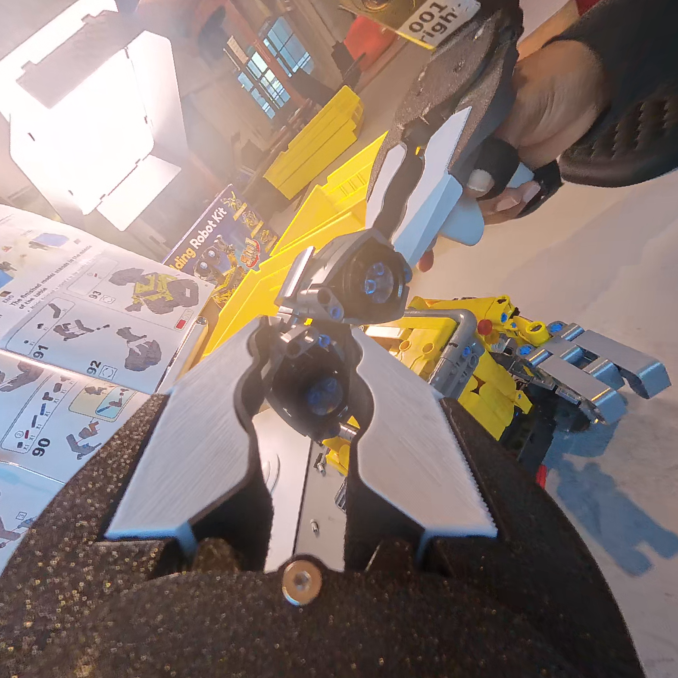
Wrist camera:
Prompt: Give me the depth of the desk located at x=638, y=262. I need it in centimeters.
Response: I'd estimate 27 centimeters.

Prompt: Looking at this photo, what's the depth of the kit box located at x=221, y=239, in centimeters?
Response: 69 centimeters, roughly.

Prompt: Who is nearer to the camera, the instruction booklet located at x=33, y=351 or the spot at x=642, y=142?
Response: That's the instruction booklet located at x=33, y=351.

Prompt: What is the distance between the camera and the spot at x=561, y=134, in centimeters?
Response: 25 centimeters or so.

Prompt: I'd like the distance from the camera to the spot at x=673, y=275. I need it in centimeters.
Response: Its depth is about 25 centimeters.

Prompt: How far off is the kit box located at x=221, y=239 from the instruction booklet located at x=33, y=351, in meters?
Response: The distance is about 0.47 meters.

